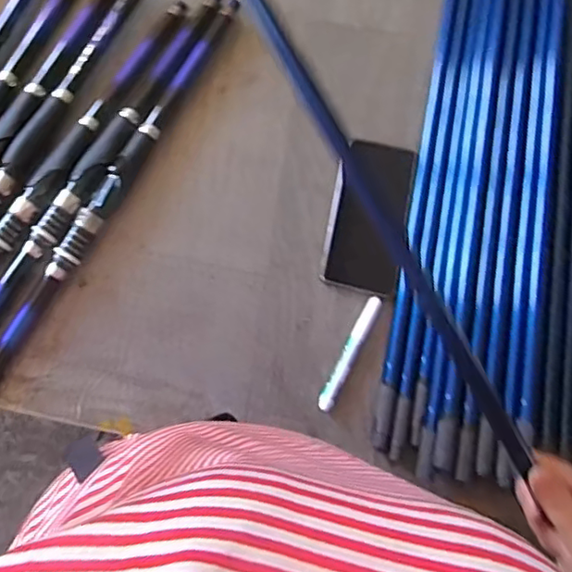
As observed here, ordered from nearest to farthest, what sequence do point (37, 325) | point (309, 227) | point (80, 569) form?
point (80, 569) → point (37, 325) → point (309, 227)

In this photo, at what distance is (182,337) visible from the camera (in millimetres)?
592

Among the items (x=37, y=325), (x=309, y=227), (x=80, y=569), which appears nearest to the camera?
(x=80, y=569)

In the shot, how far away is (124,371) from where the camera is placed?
57.9cm

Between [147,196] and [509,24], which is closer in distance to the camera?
[147,196]

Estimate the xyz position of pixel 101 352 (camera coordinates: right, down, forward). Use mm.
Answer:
(-186, 65, 579)

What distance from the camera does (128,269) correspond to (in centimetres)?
58.9

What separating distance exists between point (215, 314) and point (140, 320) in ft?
0.25

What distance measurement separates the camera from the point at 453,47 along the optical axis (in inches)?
26.96

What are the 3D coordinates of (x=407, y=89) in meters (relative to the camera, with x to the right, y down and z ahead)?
(0.129, -0.221, 0.678)

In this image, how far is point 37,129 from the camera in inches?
22.81

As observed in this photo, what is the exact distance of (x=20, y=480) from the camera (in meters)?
1.29

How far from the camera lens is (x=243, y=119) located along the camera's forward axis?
63.8 cm

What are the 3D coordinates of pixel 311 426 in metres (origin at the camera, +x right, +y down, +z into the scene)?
(0.017, 0.129, 0.605)

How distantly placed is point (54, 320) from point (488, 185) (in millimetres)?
462

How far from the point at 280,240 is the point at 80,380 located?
248mm

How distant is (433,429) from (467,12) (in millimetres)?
451

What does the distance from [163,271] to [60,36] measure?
0.964ft

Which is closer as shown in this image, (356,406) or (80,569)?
(80,569)

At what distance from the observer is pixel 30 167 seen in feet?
1.89

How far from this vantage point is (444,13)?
703 mm

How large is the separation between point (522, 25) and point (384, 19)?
0.14 m

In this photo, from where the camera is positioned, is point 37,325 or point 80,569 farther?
point 37,325
